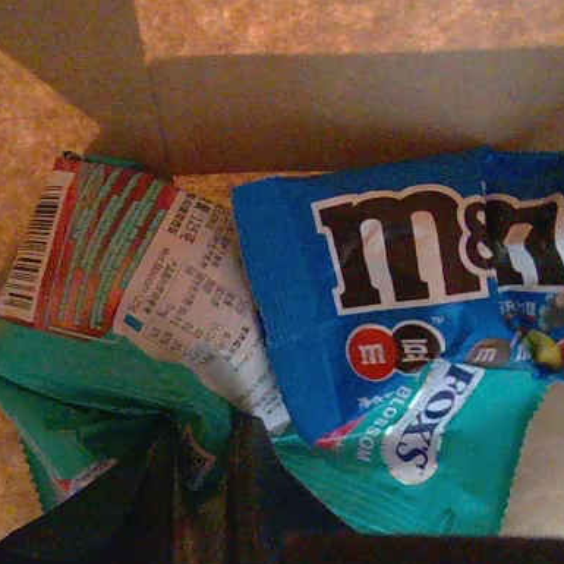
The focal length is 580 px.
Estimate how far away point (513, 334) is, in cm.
11.5
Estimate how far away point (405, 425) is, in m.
0.129
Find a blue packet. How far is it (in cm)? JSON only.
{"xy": [369, 262], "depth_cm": 11.8}
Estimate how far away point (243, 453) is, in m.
0.110
